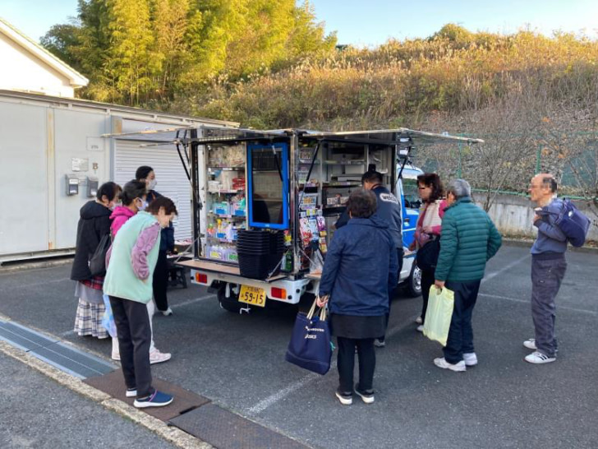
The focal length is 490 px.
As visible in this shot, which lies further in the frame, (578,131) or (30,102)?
(578,131)

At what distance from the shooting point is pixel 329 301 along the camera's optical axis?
3.76 meters

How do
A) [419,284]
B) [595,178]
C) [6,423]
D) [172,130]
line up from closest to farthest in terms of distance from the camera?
[6,423] < [172,130] < [419,284] < [595,178]

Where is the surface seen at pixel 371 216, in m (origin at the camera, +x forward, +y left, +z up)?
(3.74, -0.56, 0.06)

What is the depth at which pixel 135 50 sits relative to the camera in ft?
69.5

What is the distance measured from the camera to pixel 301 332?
12.7ft

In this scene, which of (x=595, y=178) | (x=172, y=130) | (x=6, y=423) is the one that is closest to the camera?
(x=6, y=423)

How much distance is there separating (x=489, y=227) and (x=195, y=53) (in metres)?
21.6

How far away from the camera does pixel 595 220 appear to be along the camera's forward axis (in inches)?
426

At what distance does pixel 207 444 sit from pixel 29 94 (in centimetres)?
784

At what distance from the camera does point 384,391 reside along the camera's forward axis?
13.2 ft

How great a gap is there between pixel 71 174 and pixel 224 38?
54.2 ft

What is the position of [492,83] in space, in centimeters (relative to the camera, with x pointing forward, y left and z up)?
(1517, -601, 437)

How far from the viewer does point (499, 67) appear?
53.0ft

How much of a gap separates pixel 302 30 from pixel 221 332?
30.1 metres

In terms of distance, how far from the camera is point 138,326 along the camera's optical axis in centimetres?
366

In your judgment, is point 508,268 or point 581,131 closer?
point 508,268

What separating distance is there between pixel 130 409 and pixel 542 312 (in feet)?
12.1

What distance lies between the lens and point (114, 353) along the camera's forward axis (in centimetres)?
463

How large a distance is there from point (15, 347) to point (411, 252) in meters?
4.65

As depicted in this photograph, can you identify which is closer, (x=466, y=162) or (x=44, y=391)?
(x=44, y=391)

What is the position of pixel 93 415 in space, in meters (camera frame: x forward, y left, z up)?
(3.58, 1.51, -1.40)

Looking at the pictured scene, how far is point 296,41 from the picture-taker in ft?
104
